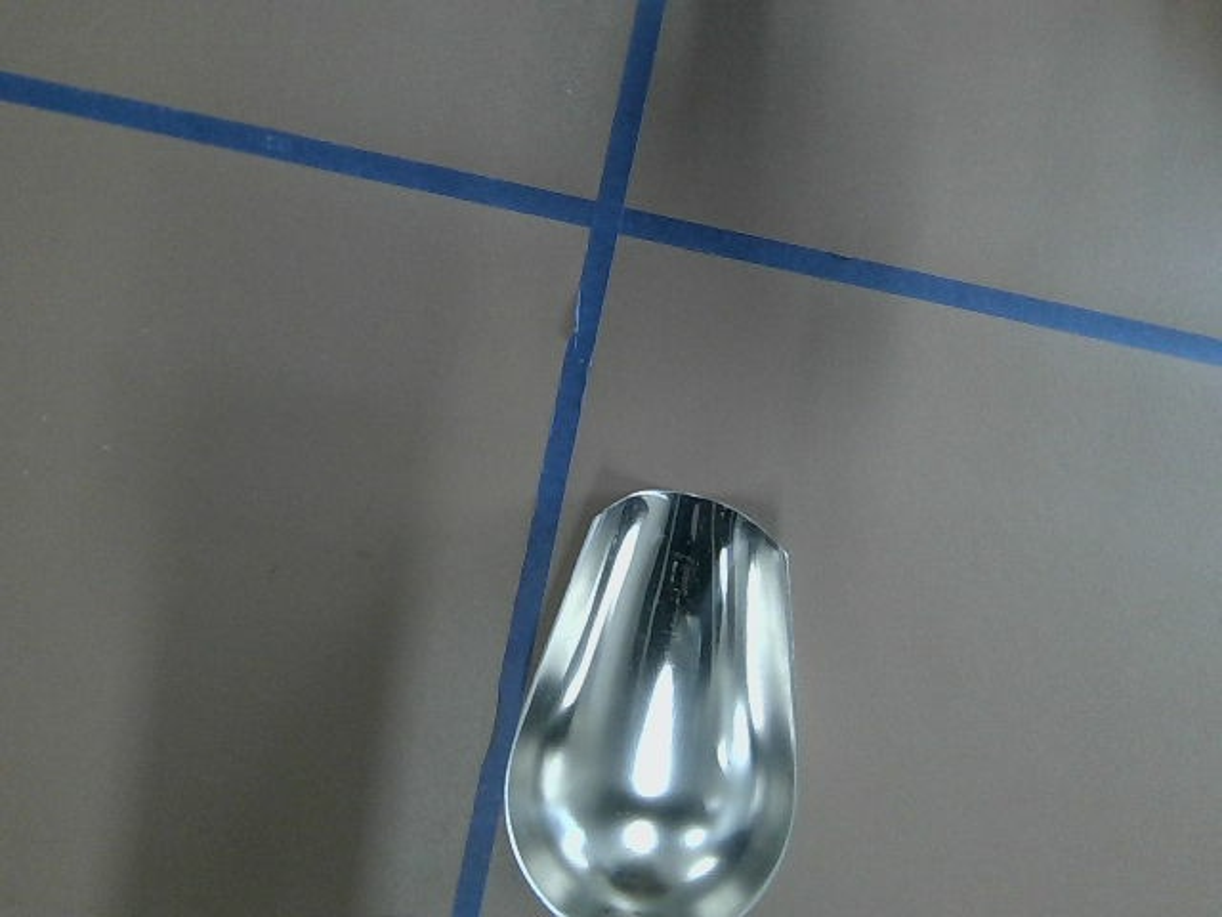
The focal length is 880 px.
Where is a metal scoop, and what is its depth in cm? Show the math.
Pixel: (653, 726)
Edges: (524, 703), (793, 703)
Size in the image = 793 - 524 = 269 px
Physical size ≈ 10.0 cm
Distance from the camera = focal length · physical size / size in the image = 880 · 10.0 / 269 = 32.7 cm
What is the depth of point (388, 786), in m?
0.330
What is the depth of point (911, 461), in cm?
34.2
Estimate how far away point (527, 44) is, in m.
0.323
